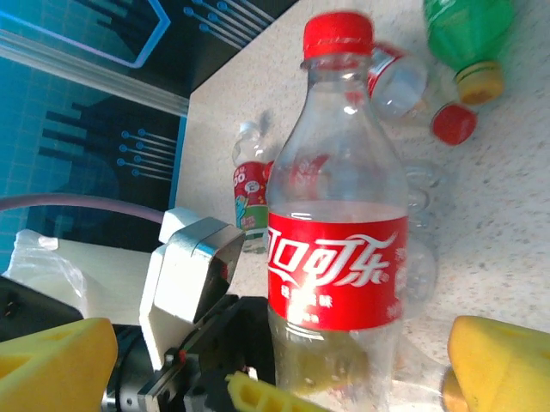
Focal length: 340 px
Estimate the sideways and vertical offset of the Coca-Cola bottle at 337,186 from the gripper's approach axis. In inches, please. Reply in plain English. It's 0.9 inches to the right and 0.9 inches up in the gripper's frame.
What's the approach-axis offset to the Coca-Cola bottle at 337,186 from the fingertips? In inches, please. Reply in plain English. 2.1 inches more.
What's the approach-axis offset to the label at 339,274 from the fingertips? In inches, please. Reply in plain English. 1.5 inches more.
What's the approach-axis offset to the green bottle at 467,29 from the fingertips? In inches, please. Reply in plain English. 8.6 inches more.
